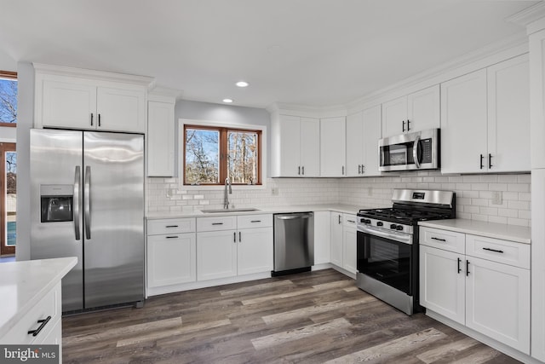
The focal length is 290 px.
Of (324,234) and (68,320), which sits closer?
(68,320)

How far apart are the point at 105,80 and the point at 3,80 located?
2.74m

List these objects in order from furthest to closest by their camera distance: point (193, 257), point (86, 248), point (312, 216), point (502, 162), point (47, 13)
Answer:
point (312, 216), point (193, 257), point (86, 248), point (502, 162), point (47, 13)

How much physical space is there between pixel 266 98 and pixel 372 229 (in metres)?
2.24

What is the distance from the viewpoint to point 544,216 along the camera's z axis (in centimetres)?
199

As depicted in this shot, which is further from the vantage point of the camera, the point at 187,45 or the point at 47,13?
the point at 187,45

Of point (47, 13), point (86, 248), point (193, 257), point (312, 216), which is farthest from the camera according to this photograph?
point (312, 216)

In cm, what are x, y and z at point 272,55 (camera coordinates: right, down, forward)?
(0, -118, 271)

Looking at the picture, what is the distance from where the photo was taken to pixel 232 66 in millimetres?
2939

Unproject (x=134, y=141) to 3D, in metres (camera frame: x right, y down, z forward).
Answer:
(-1.47, -0.43, 3.07)

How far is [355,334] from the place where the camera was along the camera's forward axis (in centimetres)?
251

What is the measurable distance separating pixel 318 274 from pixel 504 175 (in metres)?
2.48

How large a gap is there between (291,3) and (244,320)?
2687 millimetres

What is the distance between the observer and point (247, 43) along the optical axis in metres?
2.47

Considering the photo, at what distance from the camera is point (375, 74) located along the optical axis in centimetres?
319

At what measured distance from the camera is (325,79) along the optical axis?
3.36 metres

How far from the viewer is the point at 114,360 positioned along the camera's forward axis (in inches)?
84.9

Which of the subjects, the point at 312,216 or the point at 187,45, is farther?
the point at 312,216

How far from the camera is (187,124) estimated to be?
414 centimetres

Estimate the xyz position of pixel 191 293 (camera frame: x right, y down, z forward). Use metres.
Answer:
(-0.97, 1.34, 3.46)

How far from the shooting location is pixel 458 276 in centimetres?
249

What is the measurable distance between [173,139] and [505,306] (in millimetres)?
3736

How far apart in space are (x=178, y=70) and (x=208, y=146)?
4.77 ft
